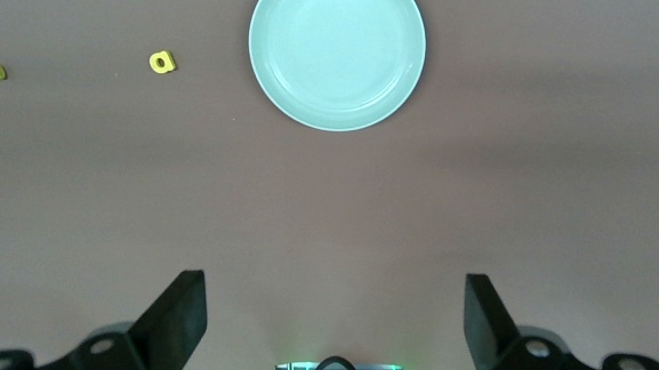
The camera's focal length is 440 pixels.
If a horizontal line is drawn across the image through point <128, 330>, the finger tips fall above it.
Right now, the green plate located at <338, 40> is 39 cm from the gripper tips.
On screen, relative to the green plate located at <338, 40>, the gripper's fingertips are lower.
